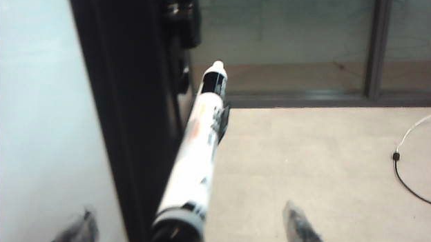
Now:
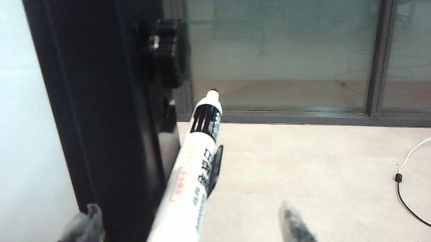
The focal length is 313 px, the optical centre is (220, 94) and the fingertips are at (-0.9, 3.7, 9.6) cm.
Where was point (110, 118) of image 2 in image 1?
[139, 72]
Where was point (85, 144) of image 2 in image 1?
[118, 95]
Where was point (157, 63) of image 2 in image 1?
[176, 26]
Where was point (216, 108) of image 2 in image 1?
[222, 75]
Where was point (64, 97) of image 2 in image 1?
[101, 57]
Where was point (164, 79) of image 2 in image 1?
[181, 41]
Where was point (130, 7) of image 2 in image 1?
out of view
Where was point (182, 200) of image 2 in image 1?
[198, 141]
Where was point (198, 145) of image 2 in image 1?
[209, 102]
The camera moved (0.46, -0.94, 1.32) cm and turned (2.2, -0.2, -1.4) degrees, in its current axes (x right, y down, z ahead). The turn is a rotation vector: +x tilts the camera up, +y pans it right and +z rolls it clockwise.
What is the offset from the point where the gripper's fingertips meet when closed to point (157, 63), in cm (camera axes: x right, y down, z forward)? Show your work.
In image 1: (176, 26)
Lens distortion: small
Corrected for the turn = (176, 26) rotated by (-2.2, 0.2, 1.4) degrees = (179, 37)
Parallax in y = 37 - 63 = -26 px
Pixels from centre = 37 - 94 = -57 px
Depth = (focal length * move down - pixels from centre * move ahead) / parallax = (313 * (-0.94) - (-57) * 1.32) / (-26) = (-294.22 - (-75.24)) / (-26) = -218.98 / (-26) = 8.4 cm
Right of the camera = (x - centre x) * depth / focal length = (157 - 220) * 8.4 / 313 = -1.7 cm
Down from the camera = (y - centre y) * depth / focal length = (63 - 94) * 8.4 / 313 = -0.8 cm
From the fingertips = (right, down, depth) - fingertips = (-1.7, -0.8, 8.4) - (-0.9, 3.7, 9.6) = (-0.8, -4.5, -1.2) cm
Would closing now pinch that exact spot? no
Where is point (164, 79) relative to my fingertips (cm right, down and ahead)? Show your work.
In image 1: (181, 41)
Lens distortion: small
Corrected for the turn = (181, 41) rotated by (-2.2, 0.2, 1.4) degrees = (183, 52)
Parallax in y = 52 - 79 = -27 px
Pixels from centre = 52 - 94 = -42 px
Depth = (focal length * move down - pixels from centre * move ahead) / parallax = (313 * (-0.94) - (-42) * 1.32) / (-27) = (-294.22 - (-55.44)) / (-27) = -238.78 / (-27) = 8.8 cm
Right of the camera = (x - centre x) * depth / focal length = (164 - 220) * 8.8 / 313 = -1.6 cm
Down from the camera = (y - centre y) * depth / focal length = (79 - 94) * 8.8 / 313 = -0.4 cm
From the fingertips = (right, down, depth) - fingertips = (-1.6, -0.4, 8.8) - (-0.9, 3.7, 9.6) = (-0.7, -4.1, -0.8) cm
Would closing now pinch that exact spot? no
